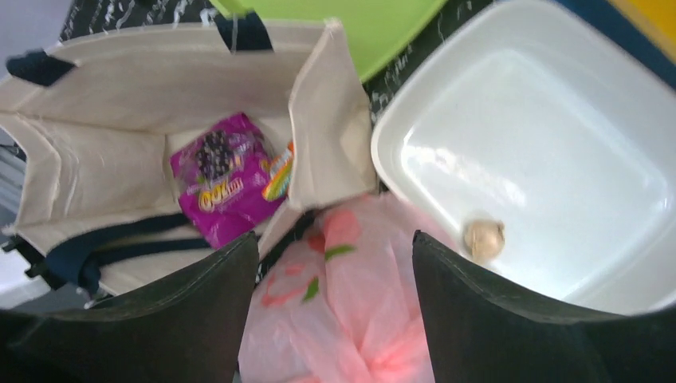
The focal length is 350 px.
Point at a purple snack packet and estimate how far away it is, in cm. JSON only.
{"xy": [222, 163], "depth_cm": 45.1}
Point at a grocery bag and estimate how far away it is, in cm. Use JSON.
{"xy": [334, 329], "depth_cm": 27.9}
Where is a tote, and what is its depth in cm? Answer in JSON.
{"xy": [111, 99], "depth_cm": 37.4}
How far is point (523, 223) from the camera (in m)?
0.45
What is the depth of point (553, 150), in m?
0.44
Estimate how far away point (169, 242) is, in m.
0.39
